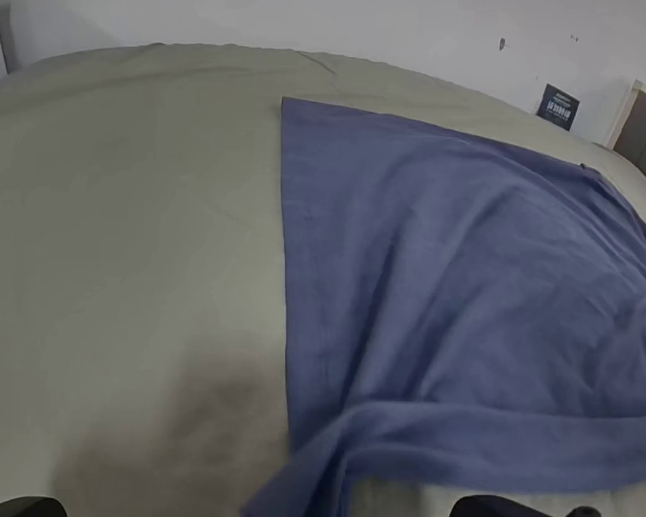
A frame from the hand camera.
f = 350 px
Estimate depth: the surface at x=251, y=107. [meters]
0.428 m.
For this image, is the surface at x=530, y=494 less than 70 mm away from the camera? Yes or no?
No.
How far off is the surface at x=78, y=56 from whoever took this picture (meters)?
0.751 m.
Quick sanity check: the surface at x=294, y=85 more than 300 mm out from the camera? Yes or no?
Yes.
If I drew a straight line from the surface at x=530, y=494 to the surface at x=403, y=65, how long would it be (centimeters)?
117.6 cm.
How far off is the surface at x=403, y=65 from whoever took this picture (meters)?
1.041 m.
